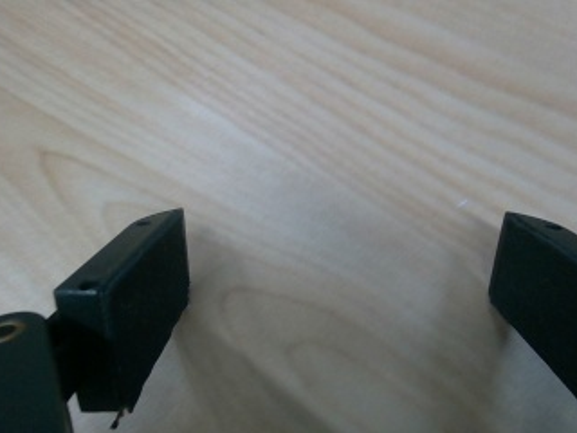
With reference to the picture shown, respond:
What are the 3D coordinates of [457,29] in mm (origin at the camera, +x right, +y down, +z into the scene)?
(66, -73, 149)

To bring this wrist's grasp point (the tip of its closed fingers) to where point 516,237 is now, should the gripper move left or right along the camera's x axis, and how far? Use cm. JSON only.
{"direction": "right", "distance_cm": 3.6}

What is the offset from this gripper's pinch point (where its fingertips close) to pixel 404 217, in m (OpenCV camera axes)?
(0.021, -0.006, 0.000)

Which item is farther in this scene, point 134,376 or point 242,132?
point 242,132

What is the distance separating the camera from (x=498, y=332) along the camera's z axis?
97 mm

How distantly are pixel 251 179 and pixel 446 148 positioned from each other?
6.2 centimetres

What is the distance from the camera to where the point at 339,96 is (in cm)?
13.4

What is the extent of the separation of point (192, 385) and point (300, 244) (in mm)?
44

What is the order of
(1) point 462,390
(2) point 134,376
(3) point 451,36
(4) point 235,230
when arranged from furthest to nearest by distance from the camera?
(3) point 451,36
(4) point 235,230
(1) point 462,390
(2) point 134,376

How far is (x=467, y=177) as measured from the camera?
118 millimetres

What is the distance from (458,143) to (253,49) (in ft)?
0.266

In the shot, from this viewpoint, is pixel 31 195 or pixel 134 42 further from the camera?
pixel 134 42

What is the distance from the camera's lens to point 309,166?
12.1cm

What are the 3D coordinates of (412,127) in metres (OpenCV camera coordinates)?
(0.041, -0.029, 0.127)

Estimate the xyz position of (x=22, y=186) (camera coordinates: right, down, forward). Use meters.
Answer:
(-0.080, -0.009, 0.120)

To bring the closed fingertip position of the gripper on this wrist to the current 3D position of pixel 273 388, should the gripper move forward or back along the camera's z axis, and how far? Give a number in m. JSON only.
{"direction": "back", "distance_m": 0.019}

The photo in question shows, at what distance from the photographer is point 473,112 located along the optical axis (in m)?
0.130

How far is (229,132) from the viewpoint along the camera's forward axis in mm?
128

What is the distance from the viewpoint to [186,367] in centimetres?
9.5

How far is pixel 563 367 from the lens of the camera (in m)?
0.068

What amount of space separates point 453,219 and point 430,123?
3.6cm

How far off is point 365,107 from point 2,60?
13.4 centimetres

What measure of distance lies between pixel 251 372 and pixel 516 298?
0.062 m

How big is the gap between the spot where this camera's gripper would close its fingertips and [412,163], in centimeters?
3.6

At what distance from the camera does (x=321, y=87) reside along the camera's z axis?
13.6 centimetres

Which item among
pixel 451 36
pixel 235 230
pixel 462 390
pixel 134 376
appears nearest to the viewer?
pixel 134 376

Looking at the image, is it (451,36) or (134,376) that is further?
(451,36)
